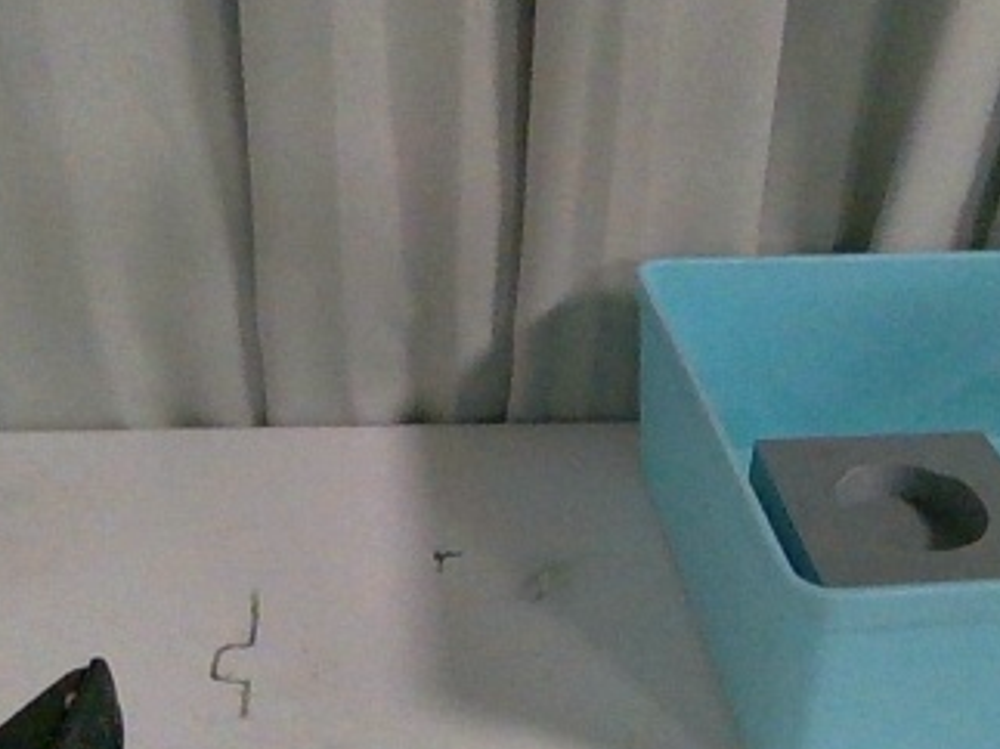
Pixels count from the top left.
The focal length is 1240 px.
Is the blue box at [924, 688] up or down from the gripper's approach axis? down
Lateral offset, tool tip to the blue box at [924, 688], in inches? 5.0 inches to the right
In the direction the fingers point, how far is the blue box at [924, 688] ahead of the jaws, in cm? 21.0 centimetres
